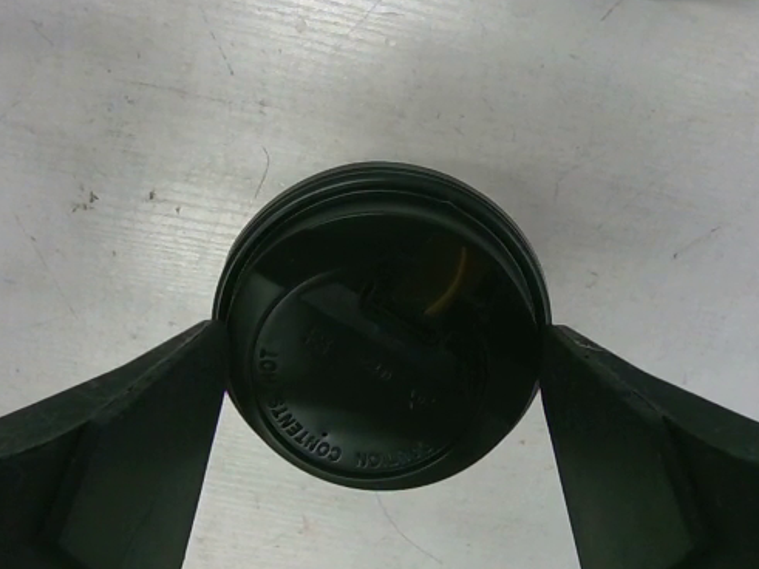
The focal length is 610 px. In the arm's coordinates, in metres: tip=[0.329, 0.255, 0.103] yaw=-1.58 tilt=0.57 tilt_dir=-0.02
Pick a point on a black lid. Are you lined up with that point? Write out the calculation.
Black lid: pixel (381, 300)
Where the gripper would land: (380, 335)
Offset right in the image ≈ 0.000 m
Offset up in the image ≈ 0.009 m
Image right, in the arm's axes = (cos(yaw), sin(yaw)) = (cos(-1.58), sin(-1.58)) = (-0.009, -1.000)
Image up, in the arm's axes = (-sin(yaw), cos(yaw)) = (1.000, -0.009)
Move = offset right × image right + offset up × image up = 0.000 × (-0.009, -1.000) + 0.009 × (1.000, -0.009) = (0.009, 0.000) m
New position = tip + move = (0.329, 0.255) + (0.009, 0.000) = (0.338, 0.255) m
Length of the move = √(0.009² + 0.000²) = 0.009 m
Lined up (within 0.02 m)? 0.009 < 0.02, so yes
